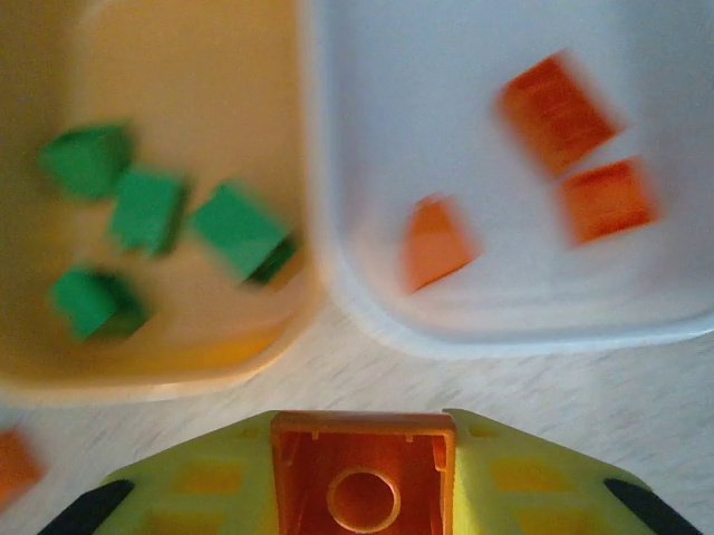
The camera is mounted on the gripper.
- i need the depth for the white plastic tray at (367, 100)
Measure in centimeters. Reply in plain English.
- The white plastic tray at (367, 100) sits 22.4 centimetres from the camera.
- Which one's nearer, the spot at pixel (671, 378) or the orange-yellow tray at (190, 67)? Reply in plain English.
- Checking the spot at pixel (671, 378) against the orange-yellow tray at (190, 67), the one with less depth is the spot at pixel (671, 378).
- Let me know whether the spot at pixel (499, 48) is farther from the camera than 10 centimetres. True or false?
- True.
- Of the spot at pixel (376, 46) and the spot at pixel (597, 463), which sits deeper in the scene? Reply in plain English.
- Between the spot at pixel (597, 463) and the spot at pixel (376, 46), the one that lies farther from the camera is the spot at pixel (376, 46).
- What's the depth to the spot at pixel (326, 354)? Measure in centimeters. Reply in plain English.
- Relative to the camera, the spot at pixel (326, 354) sits at a depth of 21.8 centimetres.
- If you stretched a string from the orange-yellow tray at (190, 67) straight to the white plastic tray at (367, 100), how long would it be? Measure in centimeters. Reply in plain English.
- The straight-line distance between the orange-yellow tray at (190, 67) and the white plastic tray at (367, 100) is 10.3 centimetres.
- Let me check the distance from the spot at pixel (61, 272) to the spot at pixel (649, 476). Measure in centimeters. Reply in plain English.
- The straight-line distance between the spot at pixel (61, 272) and the spot at pixel (649, 476) is 30.4 centimetres.
